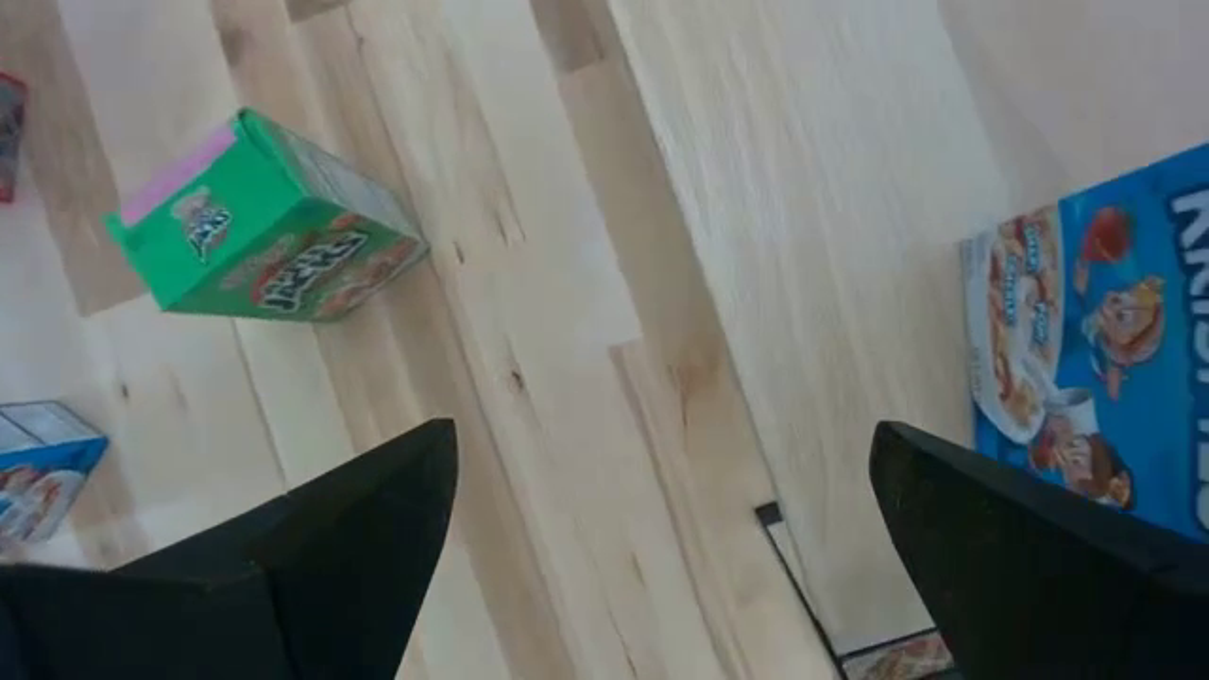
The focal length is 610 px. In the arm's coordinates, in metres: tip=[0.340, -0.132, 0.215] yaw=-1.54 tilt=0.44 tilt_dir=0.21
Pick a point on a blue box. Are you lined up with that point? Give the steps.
Blue box: at (1094, 350)
Where the gripper would land: (667, 411)
Gap right in the image ≈ 0.086 m
Gap up in the image ≈ 0.018 m
Image right, in the arm's axes = (cos(yaw), sin(yaw)) = (cos(-1.54), sin(-1.54)) = (0.031, -1.000)
Image up, in the arm's axes = (-sin(yaw), cos(yaw)) = (1.000, 0.031)
Move = gap right × image right + gap up × image up = 0.086 × (0.031, -1.000) + 0.018 × (1.000, 0.031) = (0.021, -0.085) m
New position = tip + move = (0.340, -0.132) + (0.021, -0.085) = (0.361, -0.217) m
Distance to move = √(0.021² + (-0.085)²) = 0.088 m
Lined up (within 0.02 m)? 0.088 ≥ 0.02, so no
